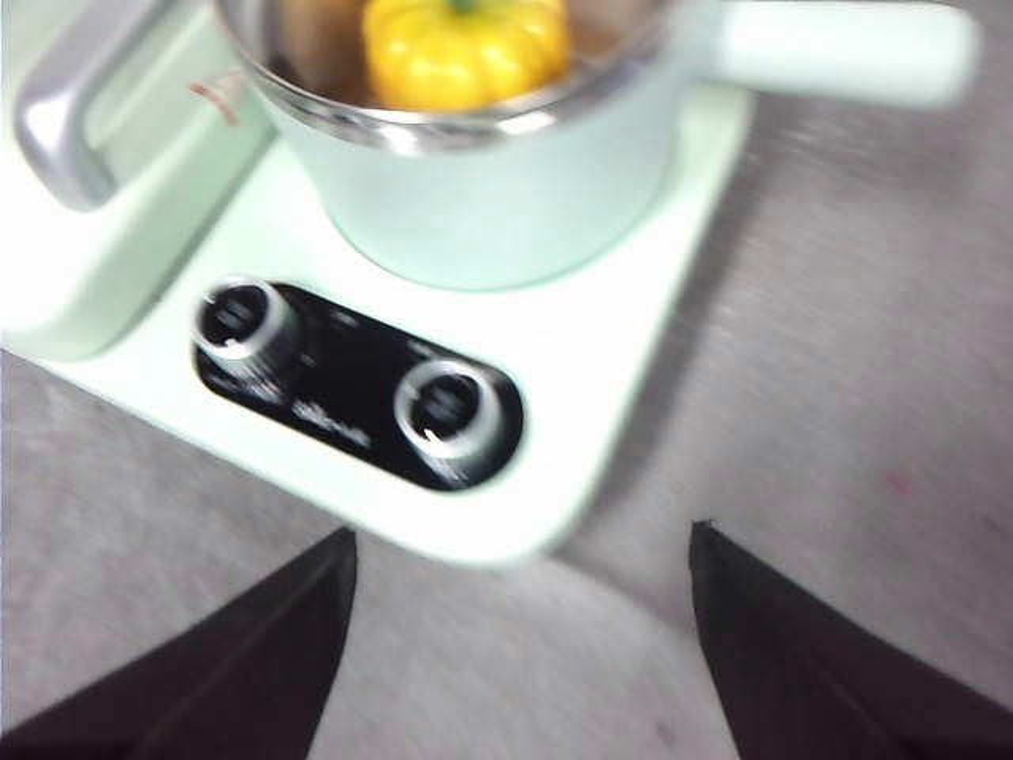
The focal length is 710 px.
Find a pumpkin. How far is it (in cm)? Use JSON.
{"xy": [462, 48], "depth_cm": 25.8}
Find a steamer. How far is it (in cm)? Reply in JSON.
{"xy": [493, 197], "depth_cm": 22.2}
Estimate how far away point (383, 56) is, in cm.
26.6
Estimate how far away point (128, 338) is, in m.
0.280
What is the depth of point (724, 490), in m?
0.293
